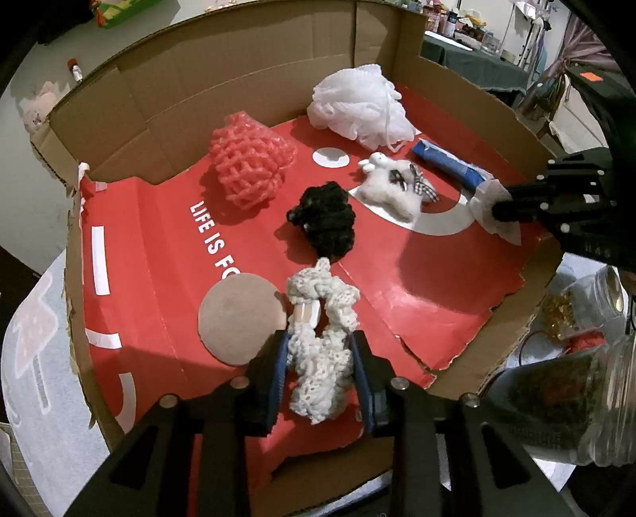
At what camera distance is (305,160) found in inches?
7.47

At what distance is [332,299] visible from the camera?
11.8 centimetres

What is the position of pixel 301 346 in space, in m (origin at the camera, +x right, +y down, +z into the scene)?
(-0.007, 0.031, 0.105)

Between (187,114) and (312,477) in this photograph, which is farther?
(187,114)

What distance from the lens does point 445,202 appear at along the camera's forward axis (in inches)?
6.87

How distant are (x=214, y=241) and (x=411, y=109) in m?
0.26

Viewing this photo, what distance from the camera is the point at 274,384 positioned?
0.08 meters

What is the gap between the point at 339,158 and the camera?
19.1 centimetres

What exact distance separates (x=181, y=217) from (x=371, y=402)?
7.23 inches

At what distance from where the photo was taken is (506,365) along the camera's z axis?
12.5 cm

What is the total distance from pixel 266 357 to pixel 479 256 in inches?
6.35

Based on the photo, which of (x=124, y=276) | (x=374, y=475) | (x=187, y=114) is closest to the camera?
(x=374, y=475)

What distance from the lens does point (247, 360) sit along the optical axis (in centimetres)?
12.3

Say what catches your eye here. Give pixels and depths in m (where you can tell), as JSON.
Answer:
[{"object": "black scrunchie", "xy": [323, 220], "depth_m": 0.129}, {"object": "cream crocheted scrunchie", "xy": [321, 358], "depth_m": 0.095}, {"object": "white mesh bath pouf", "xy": [357, 108]}, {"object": "coral foam net", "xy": [250, 159]}, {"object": "flattened cardboard box", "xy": [132, 111]}]

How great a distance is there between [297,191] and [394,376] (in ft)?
0.47

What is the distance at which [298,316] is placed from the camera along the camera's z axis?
118 millimetres

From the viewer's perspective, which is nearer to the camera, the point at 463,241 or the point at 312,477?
the point at 312,477

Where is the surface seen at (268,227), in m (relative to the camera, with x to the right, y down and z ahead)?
(-0.034, -0.033, 0.163)
